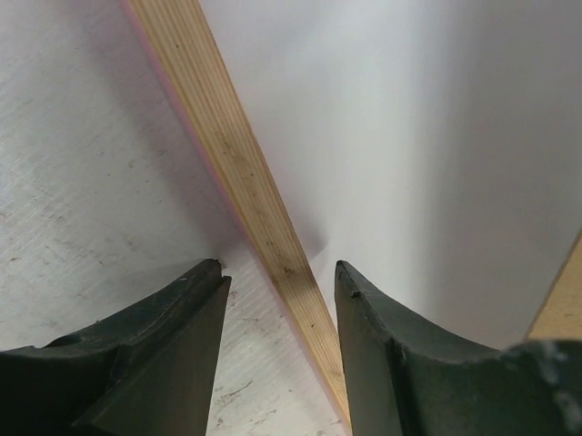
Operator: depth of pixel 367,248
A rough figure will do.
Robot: Roughly 18 cm
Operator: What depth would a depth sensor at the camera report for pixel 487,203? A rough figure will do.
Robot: Roughly 21 cm
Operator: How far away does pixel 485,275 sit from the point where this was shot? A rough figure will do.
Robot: Roughly 24 cm
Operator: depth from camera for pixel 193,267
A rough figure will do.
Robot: Roughly 13 cm
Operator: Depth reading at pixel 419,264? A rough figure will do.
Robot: Roughly 20 cm
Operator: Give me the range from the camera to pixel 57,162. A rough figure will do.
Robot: Roughly 11 cm
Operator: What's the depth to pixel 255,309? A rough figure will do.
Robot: Roughly 17 cm
